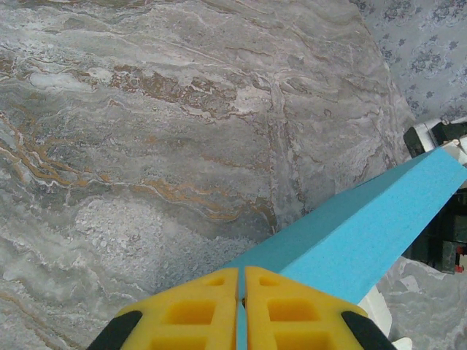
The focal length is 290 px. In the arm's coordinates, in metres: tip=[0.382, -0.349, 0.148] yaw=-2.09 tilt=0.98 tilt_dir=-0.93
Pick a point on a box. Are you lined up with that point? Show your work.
Box: pixel (365, 233)
Spot straight below the gripper: (144, 292)
Error right in the image: about 0.073 m
Error up in the image: about 0.026 m
Image right, in the arm's axes = (cos(yaw), sin(yaw)) = (cos(-2.09), sin(-2.09)) = (-0.496, -0.868)
Image up, in the arm's axes = (-sin(yaw), cos(yaw)) = (0.868, -0.496)
Move = error right * image right + error up * image up = 0.073 * (-0.496, -0.868) + 0.026 * (0.868, -0.496) = (-0.014, -0.076) m
New position = tip + move = (0.382, -0.349) + (-0.014, -0.076) = (0.368, -0.425) m
Distance to move = sqrt((-0.014)^2 + (-0.076)^2) = 0.077 m
Lined up (within 0.02 m)? 0.077 >= 0.02, so no
